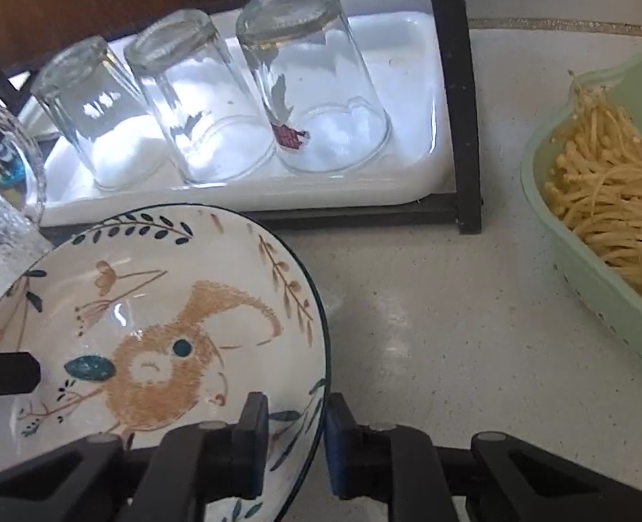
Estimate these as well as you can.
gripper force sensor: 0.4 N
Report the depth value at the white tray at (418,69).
Approx. 27 cm.
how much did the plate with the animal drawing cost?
i can't tell what it cost from a photo.
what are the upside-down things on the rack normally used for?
they're glasses, normally used for drinking.
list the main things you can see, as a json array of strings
["drinking glasses", "white tray", "dark rack frame", "decorated plate", "green basket", "thin pale mushrooms or noodle-like food", "black gripper", "countertop"]
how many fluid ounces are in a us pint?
16 fluid ounces
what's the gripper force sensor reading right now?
0.4 N
